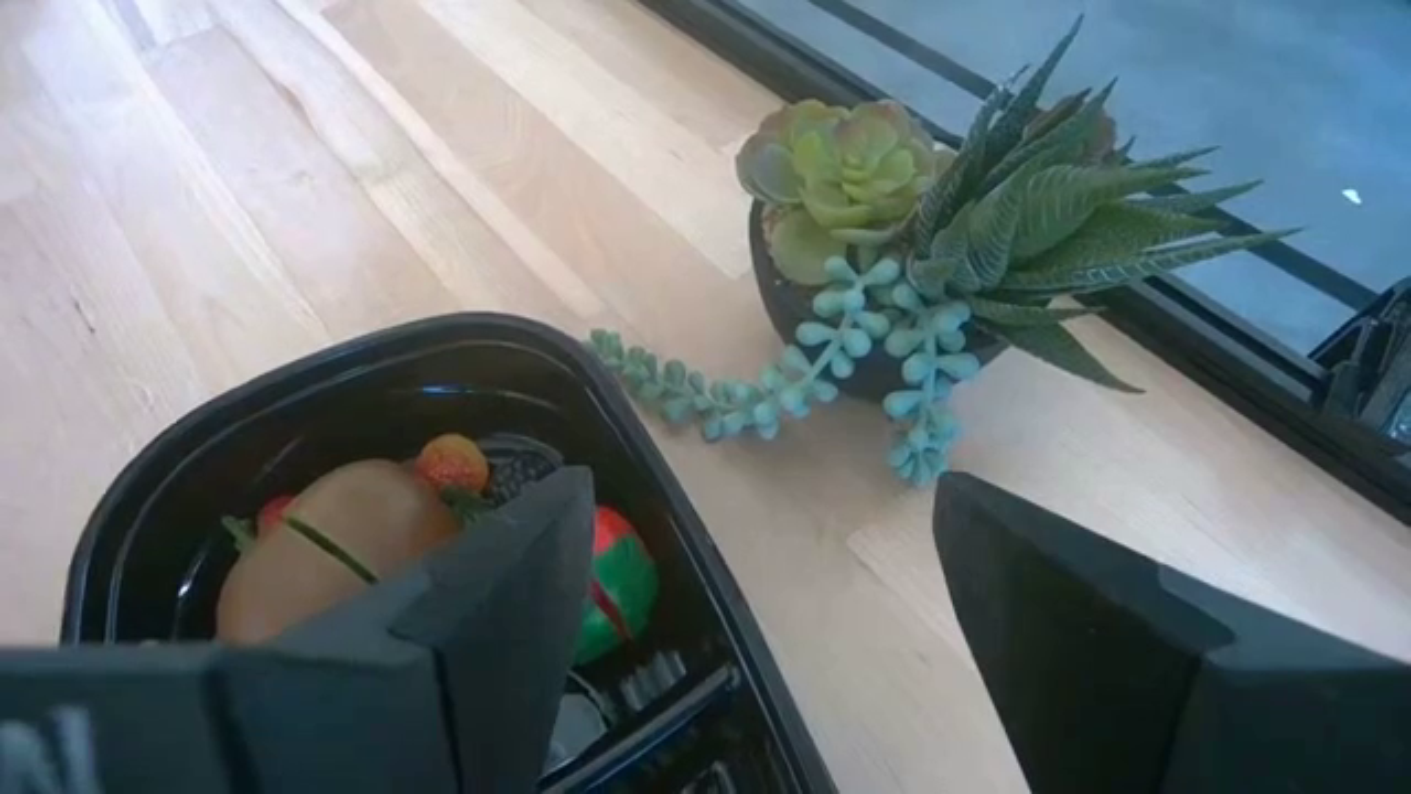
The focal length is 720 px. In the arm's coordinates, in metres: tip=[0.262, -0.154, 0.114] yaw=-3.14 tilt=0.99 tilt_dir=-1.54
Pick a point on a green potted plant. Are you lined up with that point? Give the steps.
Green potted plant: at (927, 223)
Where the gripper would land if it went straight down: (758, 661)
Gap right in the image ≈ 0.051 m
Gap up in the image ≈ 0.111 m
Image right, in the arm's axes = (cos(yaw), sin(yaw)) = (cos(-3.14), sin(-3.14)) = (-1.000, -0.002)
Image up, in the arm's axes = (-sin(yaw), cos(yaw)) = (0.002, -1.000)
Move = gap right × image right + gap up × image up = 0.051 × (-1.000, -0.002) + 0.111 × (0.002, -1.000) = (-0.051, -0.111) m
New position = tip + move = (0.262, -0.154) + (-0.051, -0.111) = (0.211, -0.265) m
Distance to move = √((-0.051)² + (-0.111)²) = 0.122 m
Lined up (within 0.02 m)? 0.122 ≥ 0.02, so no
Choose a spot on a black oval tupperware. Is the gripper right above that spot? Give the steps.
Black oval tupperware: at (265, 398)
Where the gripper would land if it went straight down: (758, 661)
Gap right in the image ≈ -0.147 m
Gap up in the image ≈ 0.076 m
Image right, in the arm's axes = (cos(yaw), sin(yaw)) = (cos(-3.14), sin(-3.14)) = (-1.000, -0.002)
Image up, in the arm's axes = (-sin(yaw), cos(yaw)) = (0.002, -1.000)
Move = gap right × image right + gap up × image up = -0.147 × (-1.000, -0.002) + 0.076 × (0.002, -1.000) = (0.147, -0.076) m
New position = tip + move = (0.262, -0.154) + (0.147, -0.076) = (0.409, -0.230) m
Distance to move = √(0.147² + (-0.076)²) = 0.165 m
Lined up (within 0.02 m)? 0.165 ≥ 0.02, so no
